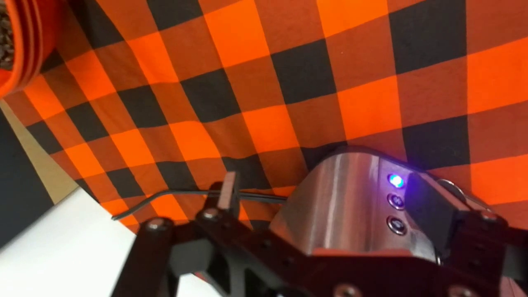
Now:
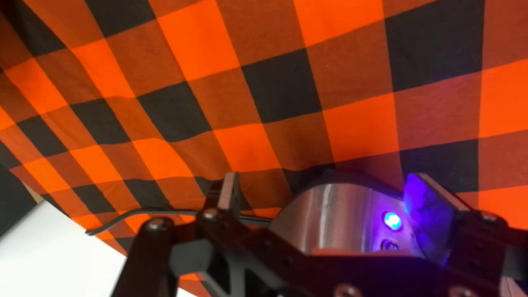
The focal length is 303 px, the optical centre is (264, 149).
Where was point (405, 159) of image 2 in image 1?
[406, 135]
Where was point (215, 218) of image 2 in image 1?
on the gripper
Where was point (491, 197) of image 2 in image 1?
[481, 169]
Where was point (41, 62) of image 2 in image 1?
[99, 54]
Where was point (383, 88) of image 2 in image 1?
[388, 71]
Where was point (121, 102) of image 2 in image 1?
[164, 87]
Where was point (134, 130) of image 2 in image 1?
[172, 114]
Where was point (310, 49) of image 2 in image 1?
[328, 39]
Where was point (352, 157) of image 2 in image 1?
[361, 134]
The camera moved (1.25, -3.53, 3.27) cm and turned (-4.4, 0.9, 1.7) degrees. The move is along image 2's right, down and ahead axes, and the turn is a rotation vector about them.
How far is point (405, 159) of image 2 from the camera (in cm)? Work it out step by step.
Match in image 1: (406, 135)
Lens distortion: small
With the camera's turn undone = (406, 135) rotated by (4.4, -0.9, -1.7) degrees = (400, 108)
Parallax in y = 108 − 159 = -51 px
Pixels from centre = 108 − 149 = -41 px
Depth = (focal length × move down − pixels from centre × move ahead) ÷ parallax = (303 × (-3.53) − (-41) × 3.27) ÷ (-51) = (-1069.59 − (-134.07)) ÷ (-51) = -935.52 ÷ (-51) = 18.3 cm
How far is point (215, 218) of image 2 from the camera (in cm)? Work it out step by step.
Match in image 1: it moves with the camera, so can't triangulate
Estimated depth ≈ 11.3 cm
